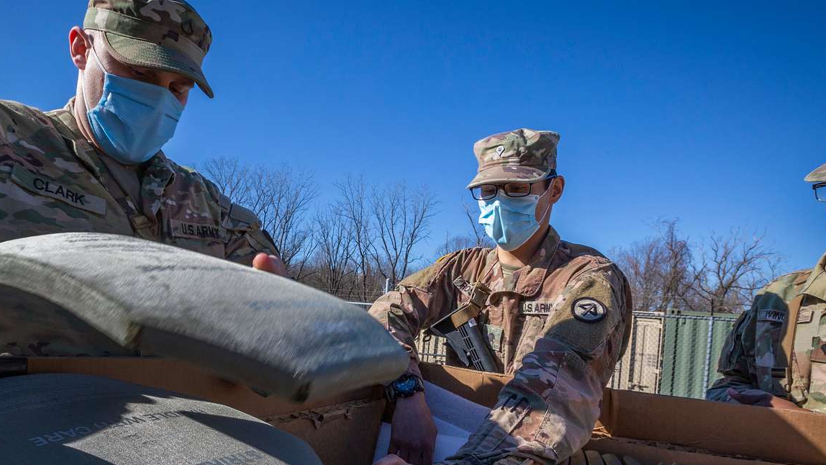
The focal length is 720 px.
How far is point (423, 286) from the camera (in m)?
1.583
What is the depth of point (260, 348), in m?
0.489
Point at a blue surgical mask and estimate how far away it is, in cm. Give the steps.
Location: (134, 118)
Edges: (86, 118), (180, 116)
Span in the image = √((180 - 86)² + (118 - 116)²) = 94 px
Real span ≈ 14.5 cm
Distance = focal length · real span / span in the image = 720 · 14.5 / 94 = 111.1 cm
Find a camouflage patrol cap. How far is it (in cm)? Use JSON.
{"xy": [148, 24], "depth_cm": 107.6}
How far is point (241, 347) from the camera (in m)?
0.489
